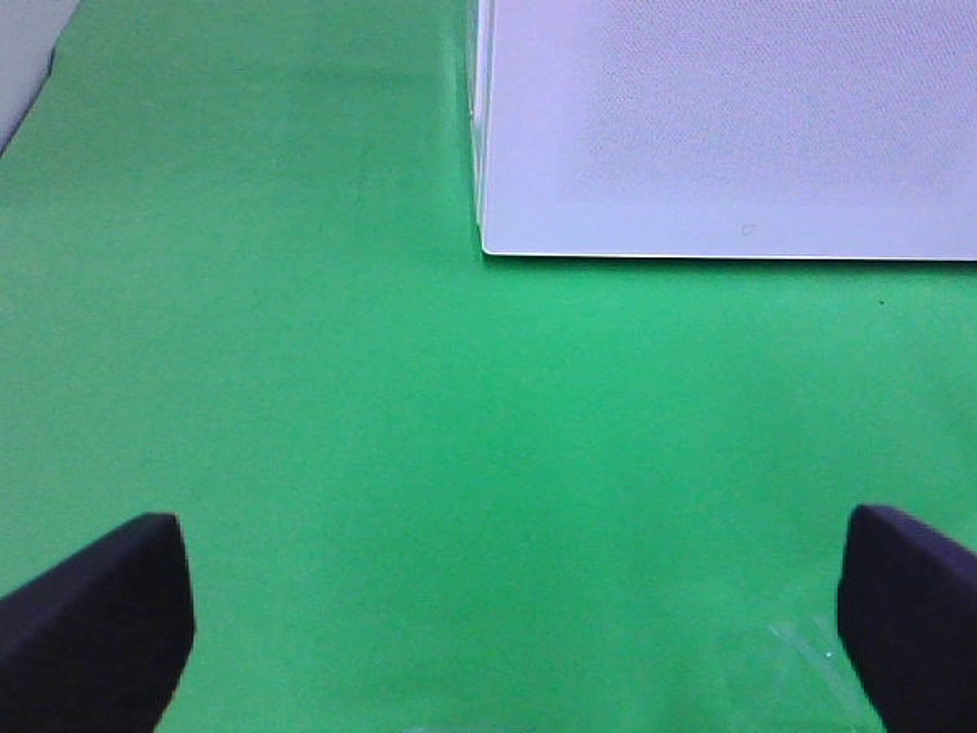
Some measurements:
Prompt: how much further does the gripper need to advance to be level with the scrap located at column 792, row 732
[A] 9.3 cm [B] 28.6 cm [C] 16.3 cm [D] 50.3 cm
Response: [C] 16.3 cm

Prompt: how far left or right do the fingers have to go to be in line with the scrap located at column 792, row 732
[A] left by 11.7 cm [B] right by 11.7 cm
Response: [B] right by 11.7 cm

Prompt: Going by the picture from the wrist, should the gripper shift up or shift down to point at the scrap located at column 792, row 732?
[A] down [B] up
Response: [A] down

